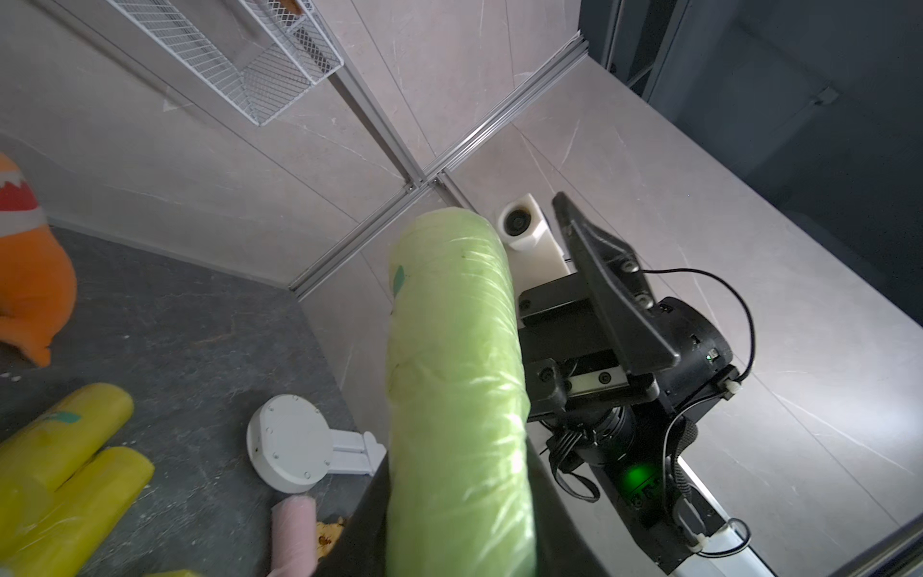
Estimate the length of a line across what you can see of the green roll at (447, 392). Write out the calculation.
True size ≈ 3.5 cm
Opposite edges: (387, 392), (525, 392)
Size in the image = 525 − 387 = 138 px
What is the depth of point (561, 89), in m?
0.818
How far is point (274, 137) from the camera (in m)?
0.538
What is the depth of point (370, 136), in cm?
65.3
